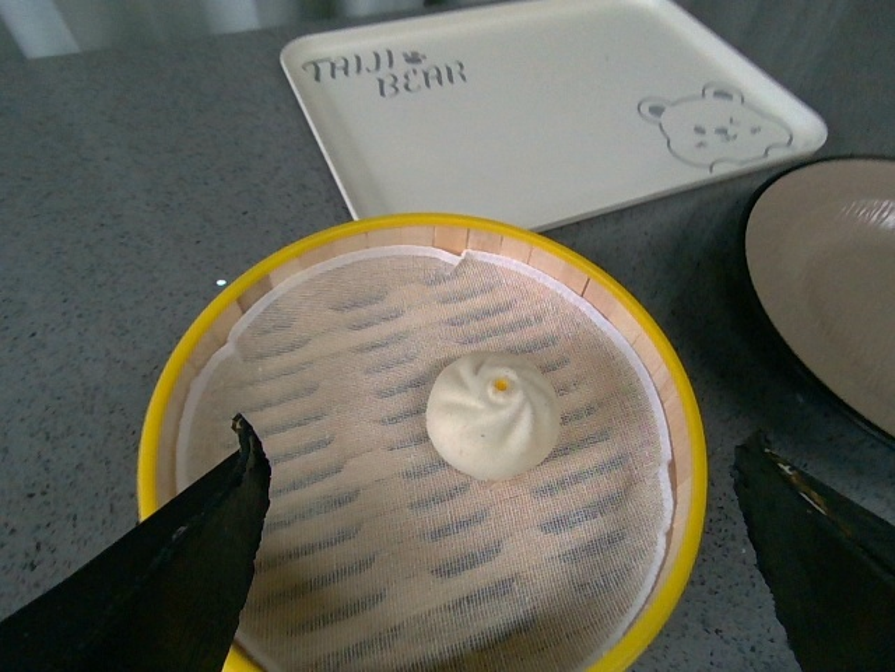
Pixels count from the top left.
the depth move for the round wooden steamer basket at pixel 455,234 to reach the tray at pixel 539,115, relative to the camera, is farther
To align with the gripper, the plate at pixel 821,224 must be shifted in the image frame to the left.
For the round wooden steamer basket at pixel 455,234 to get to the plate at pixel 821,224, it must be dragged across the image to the right.
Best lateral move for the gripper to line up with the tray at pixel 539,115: right.
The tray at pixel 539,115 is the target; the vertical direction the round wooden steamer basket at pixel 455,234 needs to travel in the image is up.
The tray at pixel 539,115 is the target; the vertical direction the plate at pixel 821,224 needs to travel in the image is up.
